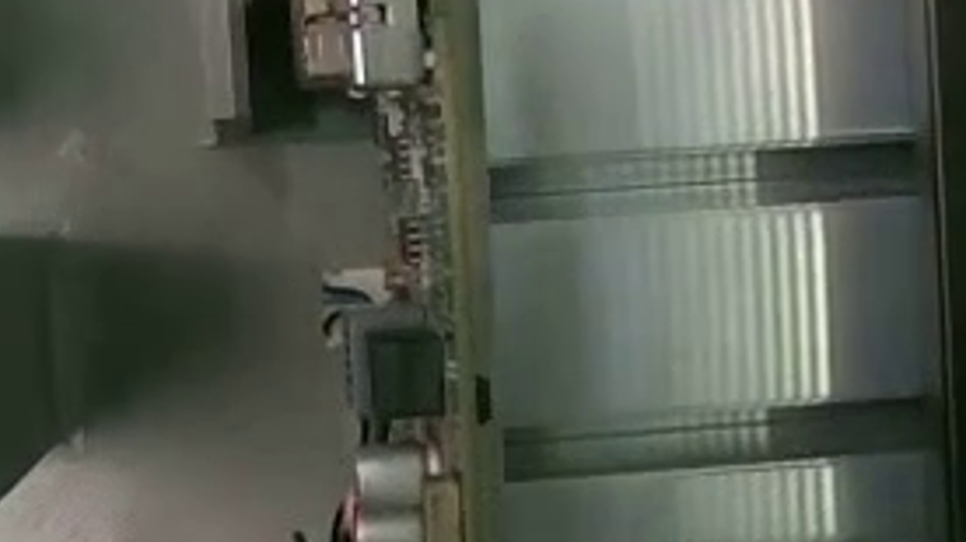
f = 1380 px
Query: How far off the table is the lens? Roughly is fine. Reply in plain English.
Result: It's 8 inches up.
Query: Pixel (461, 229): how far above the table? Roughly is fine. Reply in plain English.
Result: Its height is 3 inches.
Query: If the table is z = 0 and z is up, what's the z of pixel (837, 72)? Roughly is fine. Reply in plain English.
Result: Its height is 0 inches.
